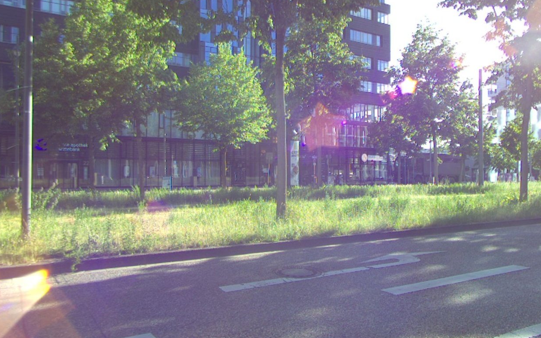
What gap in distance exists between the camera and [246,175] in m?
53.2

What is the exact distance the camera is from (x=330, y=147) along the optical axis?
56.9m

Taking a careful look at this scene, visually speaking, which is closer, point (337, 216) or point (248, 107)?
point (337, 216)

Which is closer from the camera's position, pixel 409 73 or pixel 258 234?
pixel 258 234

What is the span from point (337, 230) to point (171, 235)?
350 cm

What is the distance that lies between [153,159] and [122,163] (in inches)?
127

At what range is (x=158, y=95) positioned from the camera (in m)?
20.2

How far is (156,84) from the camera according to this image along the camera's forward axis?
20.2 meters

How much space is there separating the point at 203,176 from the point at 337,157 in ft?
63.9

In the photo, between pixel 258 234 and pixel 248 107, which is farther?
pixel 248 107

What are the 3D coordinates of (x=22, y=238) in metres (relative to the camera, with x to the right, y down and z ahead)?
(-4.02, 1.08, 6.92)

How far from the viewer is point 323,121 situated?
24.7 m

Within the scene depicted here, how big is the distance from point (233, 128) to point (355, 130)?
96.1 feet

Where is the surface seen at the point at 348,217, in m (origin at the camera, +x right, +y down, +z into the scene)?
(1.87, 1.13, 10.45)

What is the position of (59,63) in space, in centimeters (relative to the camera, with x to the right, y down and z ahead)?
(-1193, -572, 2406)

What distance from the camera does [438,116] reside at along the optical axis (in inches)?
1053

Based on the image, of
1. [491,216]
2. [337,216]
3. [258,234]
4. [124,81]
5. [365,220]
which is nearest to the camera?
[258,234]

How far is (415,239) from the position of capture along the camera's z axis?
9541mm

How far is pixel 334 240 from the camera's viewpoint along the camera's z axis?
8.76 m

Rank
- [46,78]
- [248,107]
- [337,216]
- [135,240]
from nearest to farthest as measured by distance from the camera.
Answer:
[135,240] < [337,216] < [46,78] < [248,107]

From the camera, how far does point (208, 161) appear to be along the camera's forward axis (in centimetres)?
4857

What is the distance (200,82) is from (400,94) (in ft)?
47.7

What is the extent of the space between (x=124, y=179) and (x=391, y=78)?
27.7 metres
